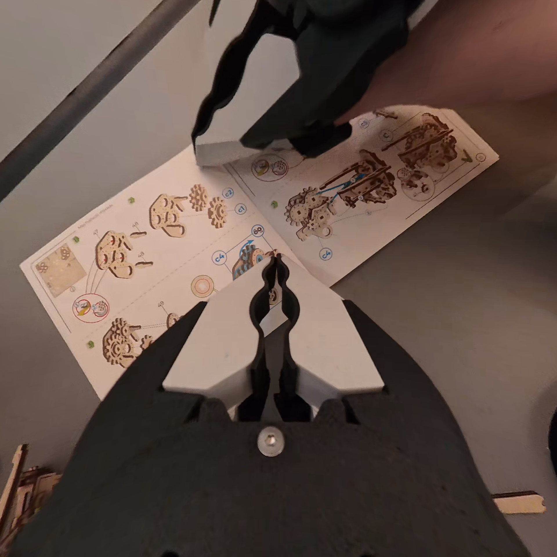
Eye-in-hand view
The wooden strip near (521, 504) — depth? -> 12.9 cm
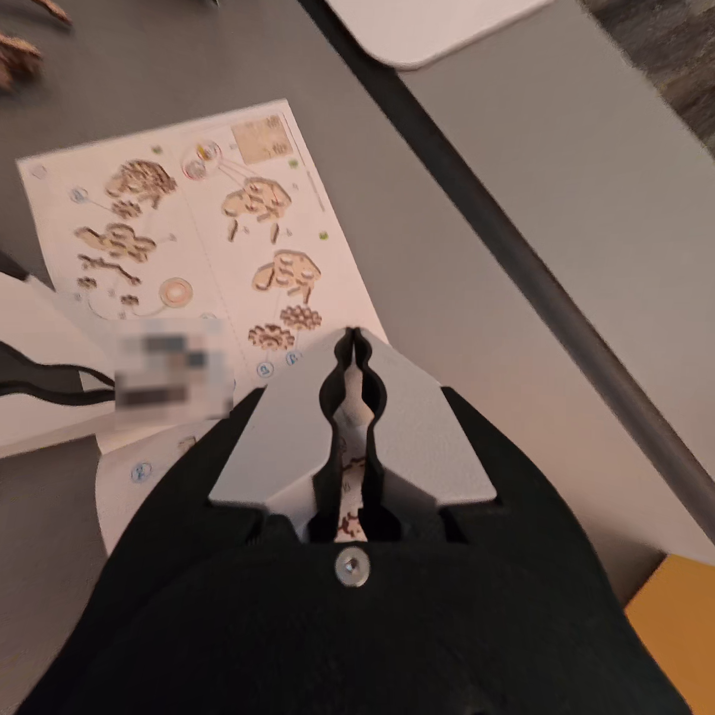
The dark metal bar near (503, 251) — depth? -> 17.5 cm
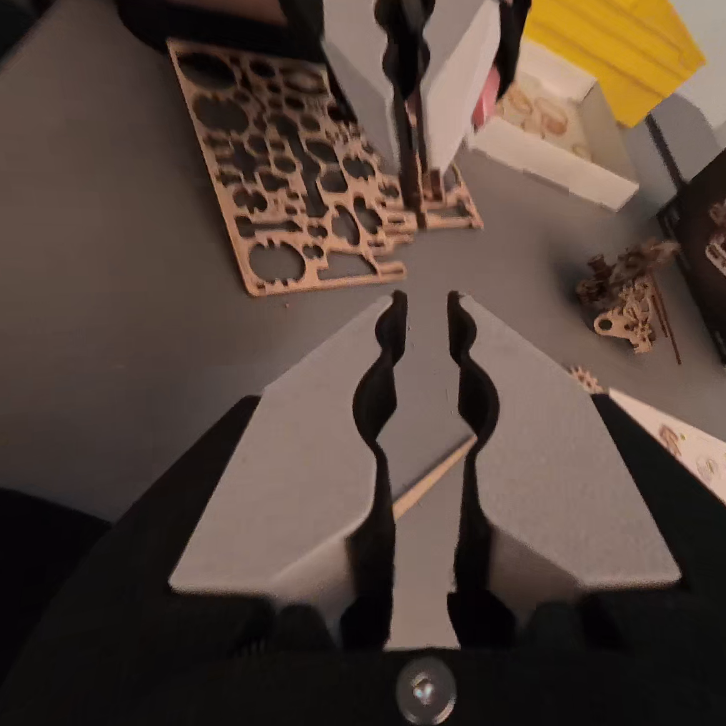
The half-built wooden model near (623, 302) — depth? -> 32.7 cm
